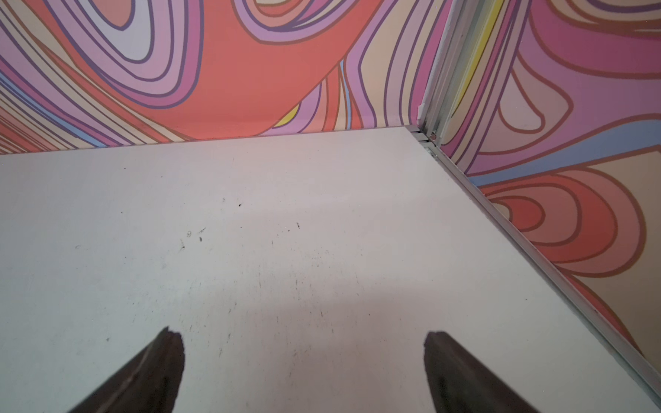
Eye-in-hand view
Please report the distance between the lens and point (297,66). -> 0.38 m
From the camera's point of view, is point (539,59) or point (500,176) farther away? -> Point (500,176)
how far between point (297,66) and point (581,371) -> 0.43 m
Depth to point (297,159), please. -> 0.33 m
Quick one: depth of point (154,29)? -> 0.31 m
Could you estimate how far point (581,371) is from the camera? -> 0.19 m
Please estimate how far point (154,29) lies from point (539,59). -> 0.46 m
